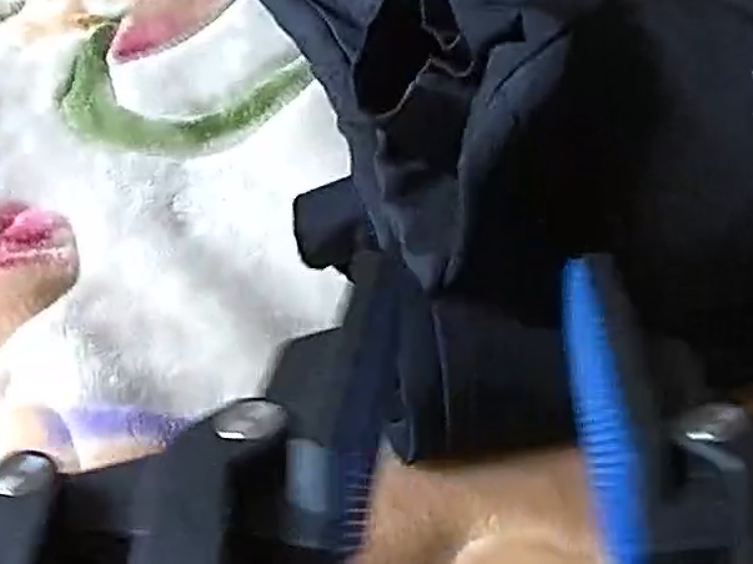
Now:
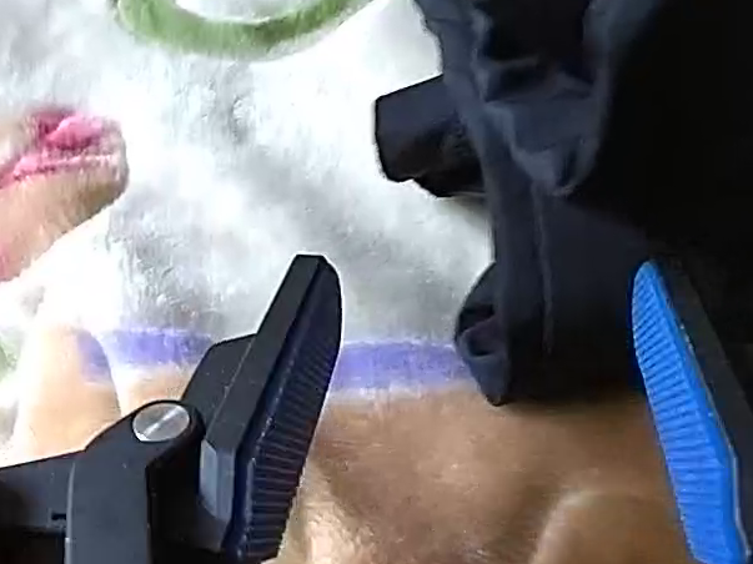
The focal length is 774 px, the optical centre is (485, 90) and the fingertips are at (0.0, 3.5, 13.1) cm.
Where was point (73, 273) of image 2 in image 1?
[34, 358]
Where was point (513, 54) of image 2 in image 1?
[408, 159]
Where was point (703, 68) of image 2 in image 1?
[563, 179]
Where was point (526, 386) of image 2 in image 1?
[430, 447]
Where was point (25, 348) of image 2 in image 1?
out of view
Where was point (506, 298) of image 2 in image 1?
[409, 372]
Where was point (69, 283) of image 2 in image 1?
[31, 367]
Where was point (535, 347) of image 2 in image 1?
[436, 414]
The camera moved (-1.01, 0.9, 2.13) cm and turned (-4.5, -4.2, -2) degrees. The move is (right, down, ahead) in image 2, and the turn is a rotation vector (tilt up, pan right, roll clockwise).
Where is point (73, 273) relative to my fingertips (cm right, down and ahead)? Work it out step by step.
Match in image 1: (34, 358)
Lens distortion: too large to triangulate
Depth ~ 15.0 cm
Right of the camera ~ -9.1 cm
Down from the camera ~ 4.1 cm
From the fingertips = (right, down, depth) - fingertips = (-9.1, 4.1, 15.0) - (0.0, 3.5, 13.1) = (-9.1, 0.6, 1.9) cm
Is that point where the fingertips would close? no
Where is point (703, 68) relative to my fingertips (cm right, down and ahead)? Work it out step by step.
Match in image 1: (563, 179)
Lens distortion: small
Corrected for the turn = (563, 179) rotated by (4.5, 4.2, 2) degrees = (618, 122)
Parallax in x = 618 - 703 = -85 px
Pixels from centre = 618 - 485 = 133 px
Depth = (focal length * move right - pixels from centre * move ahead) / parallax = (774 * (-1.01) - 133 * 2.13) / (-85) = (-781.74 - 283.29) / (-85) = -1065.03 / (-85) = 12.5 cm
Right of the camera = (x - centre x) * depth / focal length = (703 - 485) * 12.5 / 774 = 3.5 cm
Down from the camera = (y - centre y) * depth / focal length = (68 - 90) * 12.5 / 774 = -0.4 cm
From the fingertips = (right, down, depth) - fingertips = (3.5, -0.4, 12.5) - (0.0, 3.5, 13.1) = (3.5, -3.9, -0.6) cm
Is that point where the fingertips would close? no
